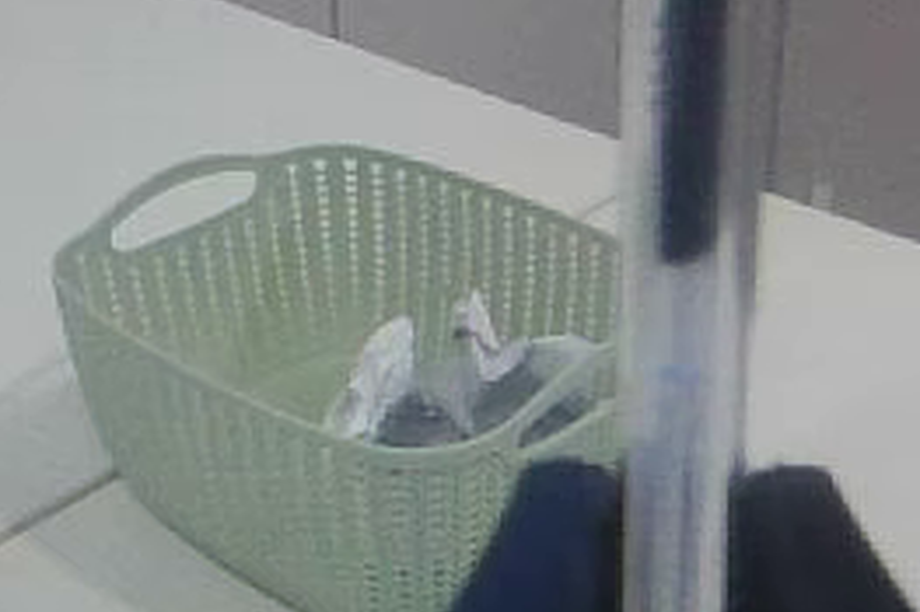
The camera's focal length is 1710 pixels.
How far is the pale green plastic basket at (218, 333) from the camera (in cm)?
62.9
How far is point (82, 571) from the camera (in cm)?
60.3
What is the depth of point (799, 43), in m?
2.14
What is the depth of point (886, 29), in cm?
207.8
